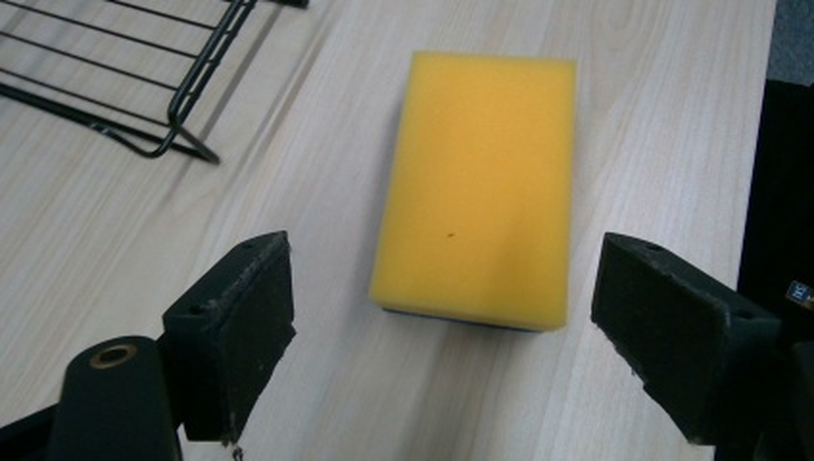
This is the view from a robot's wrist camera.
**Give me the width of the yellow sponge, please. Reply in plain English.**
From the image, the width of the yellow sponge is estimated at 6.8 cm.

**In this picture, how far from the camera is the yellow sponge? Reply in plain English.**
Relative to the camera, the yellow sponge sits at a depth of 15.3 cm.

